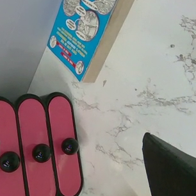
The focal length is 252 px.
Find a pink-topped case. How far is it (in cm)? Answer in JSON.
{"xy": [31, 158], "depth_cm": 40.0}
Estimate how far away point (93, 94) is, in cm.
43.4
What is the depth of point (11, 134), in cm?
37.9
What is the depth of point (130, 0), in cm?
35.4
